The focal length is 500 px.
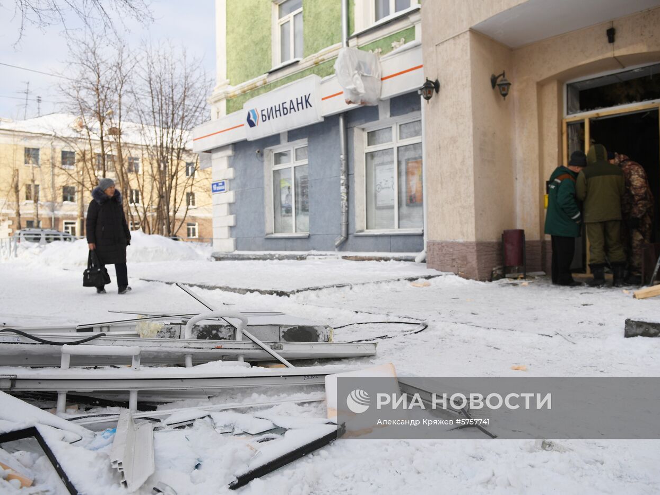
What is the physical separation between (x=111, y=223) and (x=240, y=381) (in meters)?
5.51

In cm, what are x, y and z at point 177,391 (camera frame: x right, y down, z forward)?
(-77, 73, 253)

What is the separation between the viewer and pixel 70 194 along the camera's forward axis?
4023 cm

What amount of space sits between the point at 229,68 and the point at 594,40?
9.76 meters

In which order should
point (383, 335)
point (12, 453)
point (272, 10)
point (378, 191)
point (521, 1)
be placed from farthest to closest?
point (272, 10) > point (378, 191) > point (521, 1) > point (383, 335) > point (12, 453)

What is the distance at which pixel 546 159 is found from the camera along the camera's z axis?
26.7 feet

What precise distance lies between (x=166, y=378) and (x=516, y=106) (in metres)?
7.70

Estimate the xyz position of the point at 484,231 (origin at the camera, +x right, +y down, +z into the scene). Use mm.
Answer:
(2370, -244, 7628)

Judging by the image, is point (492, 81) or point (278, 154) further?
point (278, 154)

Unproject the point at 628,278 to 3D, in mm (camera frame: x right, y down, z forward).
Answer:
(4153, 427, 6888)

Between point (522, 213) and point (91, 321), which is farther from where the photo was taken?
point (522, 213)

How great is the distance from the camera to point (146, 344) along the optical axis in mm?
2892

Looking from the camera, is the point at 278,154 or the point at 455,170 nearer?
the point at 455,170

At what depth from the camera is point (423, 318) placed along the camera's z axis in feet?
15.4

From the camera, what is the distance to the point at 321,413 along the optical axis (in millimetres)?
2384

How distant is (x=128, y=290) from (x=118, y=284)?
172 mm

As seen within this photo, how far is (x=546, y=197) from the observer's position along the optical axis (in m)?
7.95

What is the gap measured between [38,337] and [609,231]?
21.8 feet

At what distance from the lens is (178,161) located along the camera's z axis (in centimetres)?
2060

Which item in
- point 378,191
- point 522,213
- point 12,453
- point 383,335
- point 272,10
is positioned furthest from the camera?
point 272,10

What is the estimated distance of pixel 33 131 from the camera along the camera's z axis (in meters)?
38.4

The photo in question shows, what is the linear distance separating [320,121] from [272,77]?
254 centimetres

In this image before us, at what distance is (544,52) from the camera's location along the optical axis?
26.1ft
